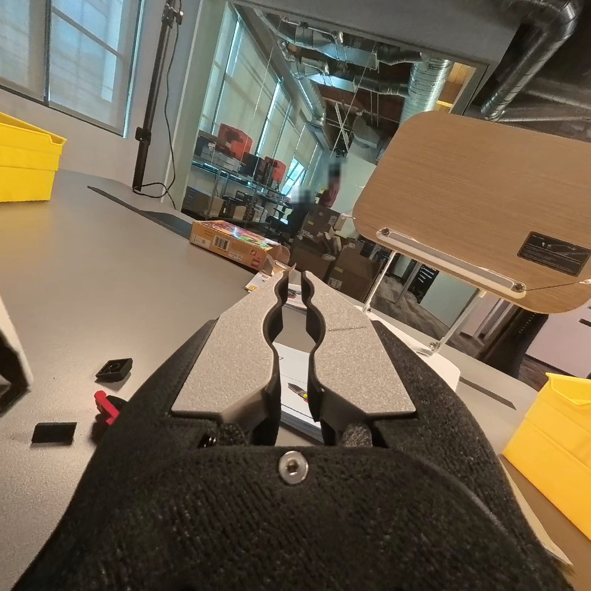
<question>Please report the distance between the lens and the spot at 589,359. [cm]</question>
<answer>354.1cm.</answer>
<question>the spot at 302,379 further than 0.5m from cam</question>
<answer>No.</answer>
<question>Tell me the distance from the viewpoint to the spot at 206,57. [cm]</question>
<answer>287.2cm.</answer>
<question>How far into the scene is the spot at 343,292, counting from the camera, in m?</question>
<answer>2.921m.</answer>
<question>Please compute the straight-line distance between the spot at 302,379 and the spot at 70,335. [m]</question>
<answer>0.194m.</answer>
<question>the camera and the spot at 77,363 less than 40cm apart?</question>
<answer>Yes.</answer>
